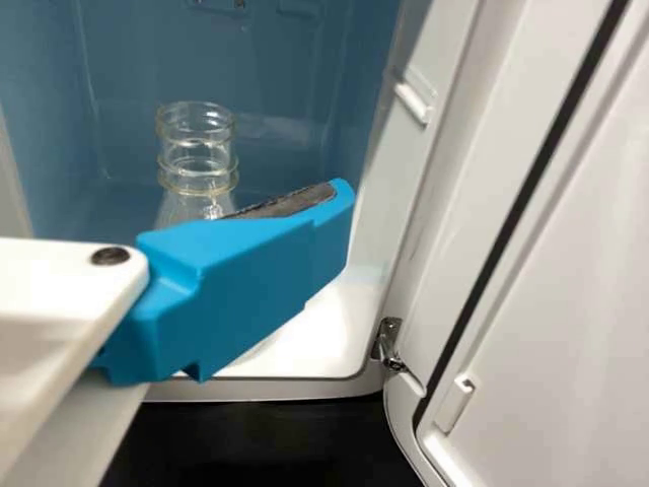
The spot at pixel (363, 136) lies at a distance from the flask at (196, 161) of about 117 mm.
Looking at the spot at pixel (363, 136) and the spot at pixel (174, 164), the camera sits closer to the spot at pixel (174, 164).
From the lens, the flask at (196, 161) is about 209 mm away.
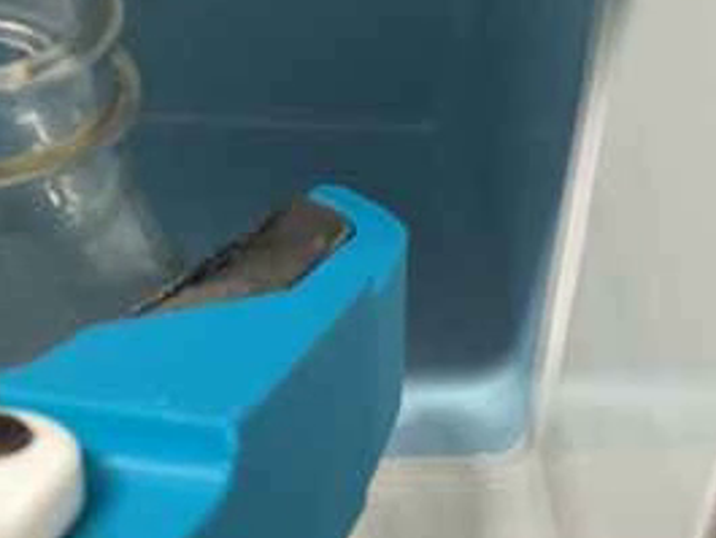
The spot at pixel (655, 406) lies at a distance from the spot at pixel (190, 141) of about 201 mm.
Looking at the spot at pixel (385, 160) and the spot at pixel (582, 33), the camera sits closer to the spot at pixel (582, 33).
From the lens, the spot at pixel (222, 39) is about 326 mm away.
